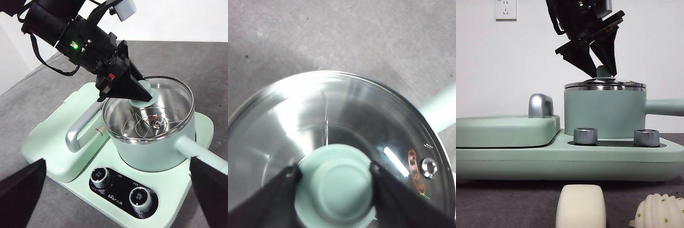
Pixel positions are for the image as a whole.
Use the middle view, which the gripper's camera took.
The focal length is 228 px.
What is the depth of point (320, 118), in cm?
17.3
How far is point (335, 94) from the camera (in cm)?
16.7
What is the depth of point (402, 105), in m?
0.165
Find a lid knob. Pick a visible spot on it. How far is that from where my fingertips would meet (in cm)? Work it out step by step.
Where the fingertips would meet: at (335, 169), depth: about 12.3 cm
Lid knob: at (337, 184), depth: about 10.5 cm
Forward = object depth - fingertip depth = 10.5 - 12.3 = -1.8 cm
Right of the fingertips: about 0.1 cm
Down from the fingertips: about 0.2 cm
Straight-line distance = sqrt(forward^2 + right^2 + down^2) = sqrt((-1.8)^2 + 0.1^2 + 0.2^2) = 1.8 cm
